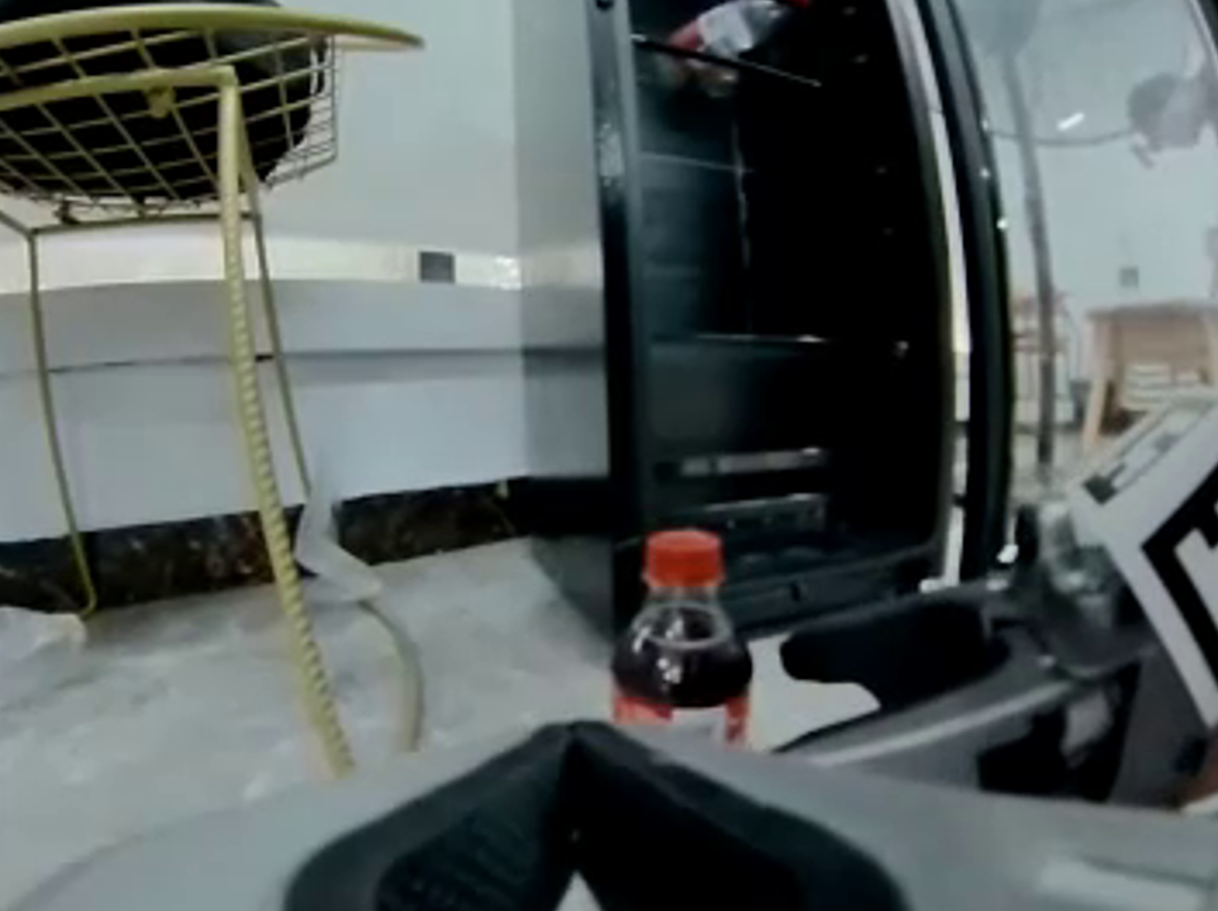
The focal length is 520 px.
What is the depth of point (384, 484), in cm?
67.6
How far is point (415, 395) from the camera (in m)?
0.692
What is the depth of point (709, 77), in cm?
61.9
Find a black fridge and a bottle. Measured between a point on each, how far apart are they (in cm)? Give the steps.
Black fridge: at (774, 177), depth ~ 61.7 cm
Bottle: at (684, 647), depth ~ 19.0 cm
Gap in the image plane ~ 51.8 cm
Depth gap = 61.7 - 19.0 = 42.7 cm
Total distance = sqrt(gap in the image plane**2 + depth gap**2) = sqrt(51.8**2 + 42.7**2) = 67.1 cm
